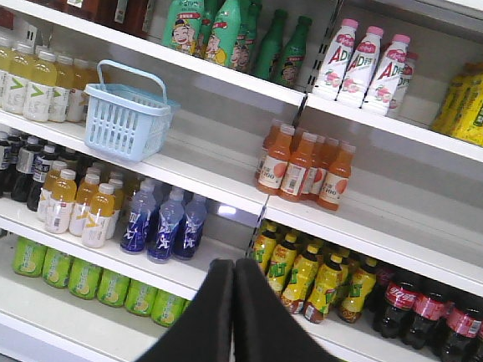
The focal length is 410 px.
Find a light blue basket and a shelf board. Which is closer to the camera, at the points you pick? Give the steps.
Light blue basket: pixel (129, 118), depth ≈ 100.1 cm
Shelf board: pixel (177, 277), depth ≈ 117.4 cm
Compare the depths: 100.1 < 117.4
Closer to the camera: light blue basket
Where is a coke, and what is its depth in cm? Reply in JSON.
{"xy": [401, 292], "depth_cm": 117.1}
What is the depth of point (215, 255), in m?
1.369
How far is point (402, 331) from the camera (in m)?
1.218
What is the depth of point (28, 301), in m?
1.263
